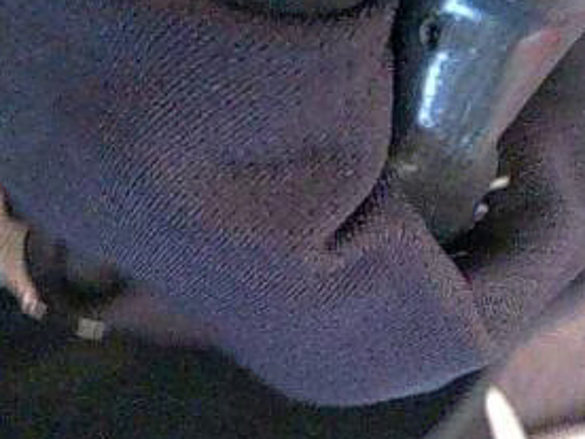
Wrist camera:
**distance the spot at pixel (376, 149) and the dark navy knit garment near (198, 160)
Give it in mm.**
15 mm

**Could you tell me how far apart the spot at pixel (136, 425) and the spot at pixel (274, 132) really are? Give it in mm.**
365 mm

**What's the depth to the dark navy knit garment near (198, 160)? Give it in mm.**
70 mm

**I want to know how far the spot at pixel (363, 194) is from the camera. Give it in mm.**
76 mm

**How much distance separates the camera from the spot at pixel (136, 425)? Give it in mm.**
407 mm

**The spot at pixel (371, 149) is how far from the camera? Give it in mm.**
71 mm

**What's the depth to the spot at pixel (223, 136)? Give it in mm.**
66 mm

